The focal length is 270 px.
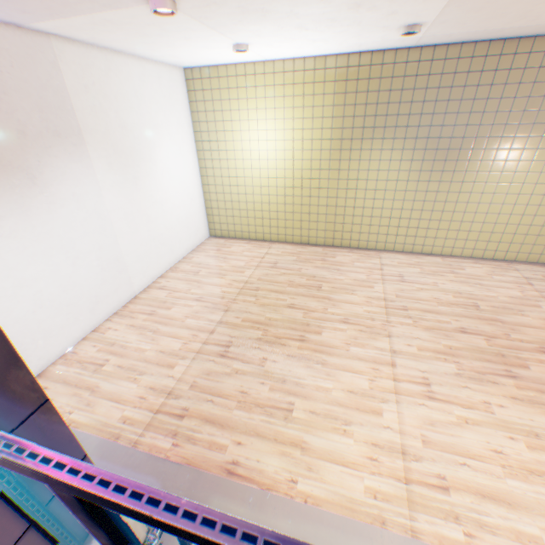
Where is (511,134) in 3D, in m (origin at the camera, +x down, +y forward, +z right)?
(-2.84, 5.60, 4.91)

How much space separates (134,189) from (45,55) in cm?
224

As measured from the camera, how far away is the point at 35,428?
4.75 feet

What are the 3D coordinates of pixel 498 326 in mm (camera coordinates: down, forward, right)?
(946, 4766, 3954)

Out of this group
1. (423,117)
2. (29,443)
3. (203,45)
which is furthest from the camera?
(423,117)

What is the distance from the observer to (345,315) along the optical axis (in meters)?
5.16

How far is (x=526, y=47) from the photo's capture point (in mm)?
4965

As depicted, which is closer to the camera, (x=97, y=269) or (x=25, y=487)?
(x=25, y=487)

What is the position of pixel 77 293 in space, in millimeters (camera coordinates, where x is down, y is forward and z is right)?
(354, 4617, -3311)

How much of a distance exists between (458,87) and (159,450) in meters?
8.02

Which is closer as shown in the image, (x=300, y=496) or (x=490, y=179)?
(x=300, y=496)

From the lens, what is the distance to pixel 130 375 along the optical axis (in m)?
4.09

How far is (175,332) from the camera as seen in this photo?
16.1 ft

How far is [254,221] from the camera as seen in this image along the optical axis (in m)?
8.16

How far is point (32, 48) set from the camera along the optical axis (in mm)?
3637

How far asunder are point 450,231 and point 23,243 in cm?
848

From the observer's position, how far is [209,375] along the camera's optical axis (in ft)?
13.3

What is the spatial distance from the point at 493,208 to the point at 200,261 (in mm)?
7227

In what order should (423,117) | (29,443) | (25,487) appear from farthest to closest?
1. (423,117)
2. (25,487)
3. (29,443)

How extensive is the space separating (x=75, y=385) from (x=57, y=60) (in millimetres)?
4726

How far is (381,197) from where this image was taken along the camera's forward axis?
6.86m

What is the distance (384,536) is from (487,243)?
22.3 feet

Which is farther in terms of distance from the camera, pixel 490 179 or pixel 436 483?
pixel 490 179
